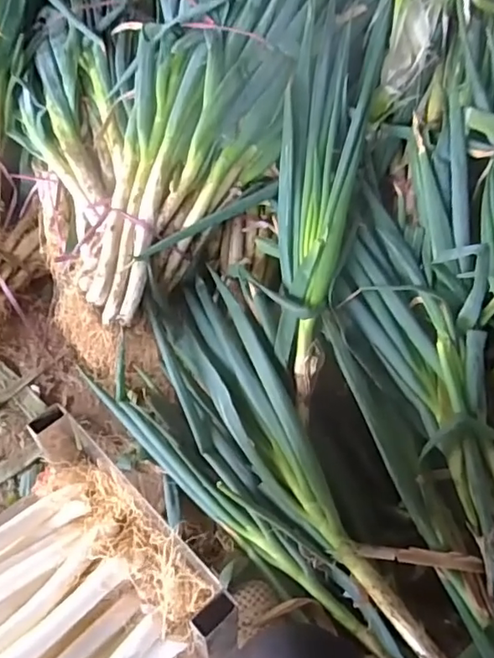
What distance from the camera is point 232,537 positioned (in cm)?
85.8

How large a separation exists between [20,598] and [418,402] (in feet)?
2.038

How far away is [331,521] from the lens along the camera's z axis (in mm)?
805

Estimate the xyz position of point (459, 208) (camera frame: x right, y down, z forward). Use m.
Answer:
(0.343, -0.194, 0.894)

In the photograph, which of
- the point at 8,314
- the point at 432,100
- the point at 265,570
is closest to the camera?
the point at 265,570

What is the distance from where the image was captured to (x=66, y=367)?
3.580ft

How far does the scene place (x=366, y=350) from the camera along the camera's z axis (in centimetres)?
90.4

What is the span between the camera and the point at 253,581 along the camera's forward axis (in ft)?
2.662

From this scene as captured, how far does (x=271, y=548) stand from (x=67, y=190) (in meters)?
0.776

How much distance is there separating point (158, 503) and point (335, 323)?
1.424 feet

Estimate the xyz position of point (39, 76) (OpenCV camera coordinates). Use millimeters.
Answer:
(-436, -527, 1142)

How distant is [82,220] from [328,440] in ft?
2.026

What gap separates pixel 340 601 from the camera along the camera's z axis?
2.606 ft

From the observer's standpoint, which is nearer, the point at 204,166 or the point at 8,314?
the point at 204,166

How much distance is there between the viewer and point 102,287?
2.896 ft

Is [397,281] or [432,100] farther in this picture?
[432,100]

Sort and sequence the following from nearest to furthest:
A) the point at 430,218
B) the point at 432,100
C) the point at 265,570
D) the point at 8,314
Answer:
the point at 265,570
the point at 430,218
the point at 432,100
the point at 8,314

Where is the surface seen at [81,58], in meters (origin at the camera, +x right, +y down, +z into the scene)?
(-0.317, -0.517, 1.048)

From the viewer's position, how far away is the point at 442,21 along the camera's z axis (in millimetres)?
985

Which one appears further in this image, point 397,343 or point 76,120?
point 76,120

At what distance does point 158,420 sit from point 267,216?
43.6 cm

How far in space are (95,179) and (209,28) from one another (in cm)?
33.7

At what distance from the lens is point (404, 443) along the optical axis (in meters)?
0.850
